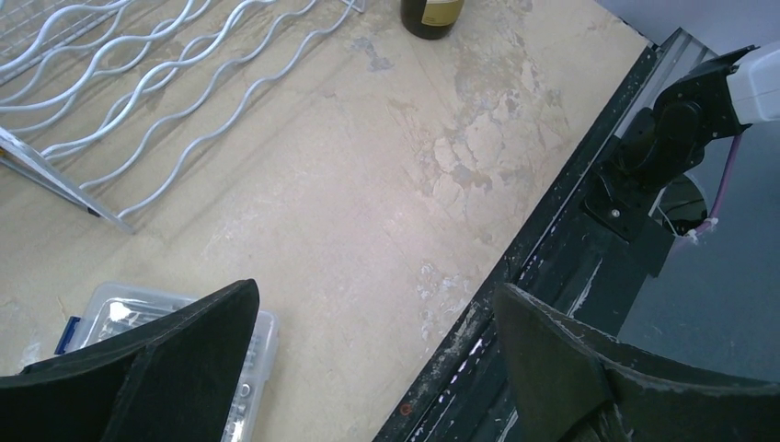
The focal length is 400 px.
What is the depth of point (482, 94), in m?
0.489
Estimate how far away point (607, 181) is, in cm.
46.0
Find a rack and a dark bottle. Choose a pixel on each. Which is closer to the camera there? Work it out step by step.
Rack: pixel (39, 37), depth: about 38.9 cm
Dark bottle: pixel (431, 29), depth: about 49.2 cm
Compare the depths: 38.9 < 49.2
Closer: rack
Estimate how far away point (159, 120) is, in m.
0.374
